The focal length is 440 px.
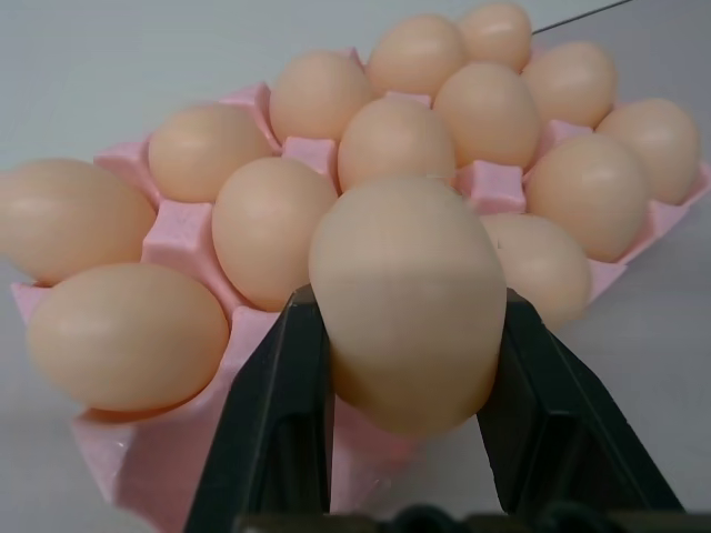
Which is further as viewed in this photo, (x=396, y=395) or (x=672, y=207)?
(x=672, y=207)

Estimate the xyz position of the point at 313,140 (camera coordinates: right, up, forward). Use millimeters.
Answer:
(-14, 44, 148)

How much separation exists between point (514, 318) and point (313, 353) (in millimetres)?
36

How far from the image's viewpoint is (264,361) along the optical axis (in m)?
0.071

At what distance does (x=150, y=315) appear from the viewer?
10.3cm

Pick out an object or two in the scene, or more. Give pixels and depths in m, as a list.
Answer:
- tan-orange egg (406, 289): 0.068 m
- pale-pink egg carton (179, 235): 0.124 m

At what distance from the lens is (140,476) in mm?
99

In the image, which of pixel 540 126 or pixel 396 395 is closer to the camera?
pixel 396 395

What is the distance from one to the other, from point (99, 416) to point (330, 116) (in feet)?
0.362

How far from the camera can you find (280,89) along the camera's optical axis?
0.153 m

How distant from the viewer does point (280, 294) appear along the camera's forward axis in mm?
117

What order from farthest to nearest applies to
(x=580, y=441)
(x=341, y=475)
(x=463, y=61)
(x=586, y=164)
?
(x=463, y=61) → (x=586, y=164) → (x=341, y=475) → (x=580, y=441)

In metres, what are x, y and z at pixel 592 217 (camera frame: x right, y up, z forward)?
(0.074, 0.016, 0.135)

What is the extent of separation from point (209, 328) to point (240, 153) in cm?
5.5

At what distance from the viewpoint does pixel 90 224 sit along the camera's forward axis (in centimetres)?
12.0

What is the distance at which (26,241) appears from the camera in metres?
0.116

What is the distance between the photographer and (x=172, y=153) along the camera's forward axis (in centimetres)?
13.1

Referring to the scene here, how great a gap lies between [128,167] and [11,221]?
36 mm
